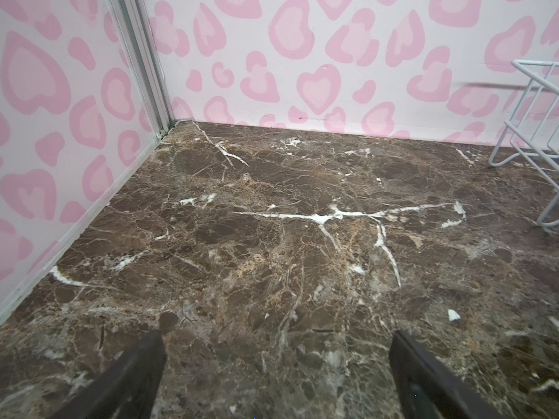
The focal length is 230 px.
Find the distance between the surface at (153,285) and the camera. About 21.0 centimetres.
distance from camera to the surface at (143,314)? About 19.3 centimetres.
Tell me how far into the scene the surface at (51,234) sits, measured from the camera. About 28.2 centimetres.
